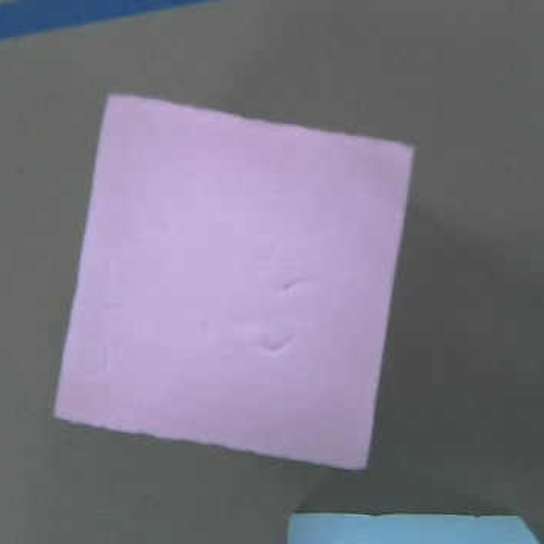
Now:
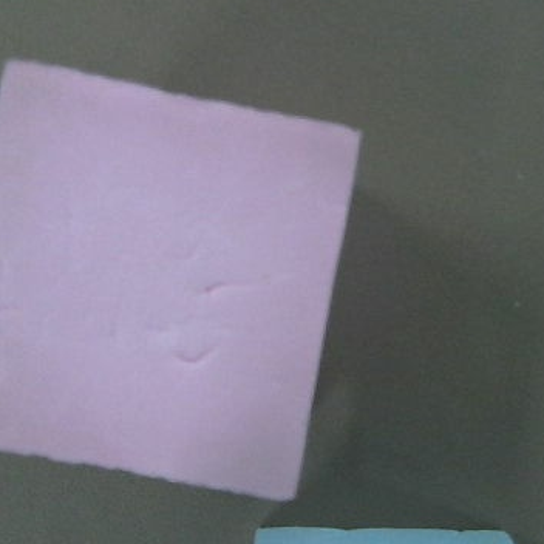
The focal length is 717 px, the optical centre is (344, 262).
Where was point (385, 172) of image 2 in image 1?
[424, 181]
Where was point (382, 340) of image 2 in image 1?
[425, 335]
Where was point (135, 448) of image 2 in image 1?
[226, 426]
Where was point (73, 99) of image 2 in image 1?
[166, 126]
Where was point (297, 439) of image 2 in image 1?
[365, 415]
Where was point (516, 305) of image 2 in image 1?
out of view
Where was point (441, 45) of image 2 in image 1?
[472, 65]
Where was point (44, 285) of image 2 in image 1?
[144, 286]
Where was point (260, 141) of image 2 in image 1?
[327, 157]
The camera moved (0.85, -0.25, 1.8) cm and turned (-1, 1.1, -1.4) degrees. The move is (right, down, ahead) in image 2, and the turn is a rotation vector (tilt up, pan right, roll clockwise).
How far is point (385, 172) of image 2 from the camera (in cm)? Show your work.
In image 1: (424, 181)
Lens distortion: small
With the camera's turn undone = (424, 181) rotated by (1, -1.1, 1.4) degrees = (412, 170)
Shift in x = 412 − 385 = 27 px
Pixels from centre = 412 − 344 = 68 px
Depth = (focal length × move right − pixels from centre × move ahead) / shift = (717 × 0.85 − 68 × 1.8) / 27 = (609.45 − 122.4) / 27 = 487.05 / 27 = 18.0 cm
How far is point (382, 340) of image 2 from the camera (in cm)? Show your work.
In image 1: (425, 335)
Lens distortion: small
With the camera's turn undone = (425, 335) rotated by (1, -1.1, 1.4) degrees = (409, 324)
Shift in x = 409 − 382 = 27 px
Pixels from centre = 409 − 344 = 65 px
Depth = (focal length × move right − pixels from centre × move ahead) / shift = (717 × 0.85 − 65 × 1.8) / 27 = (609.45 − 117) / 27 = 492.45 / 27 = 18.2 cm
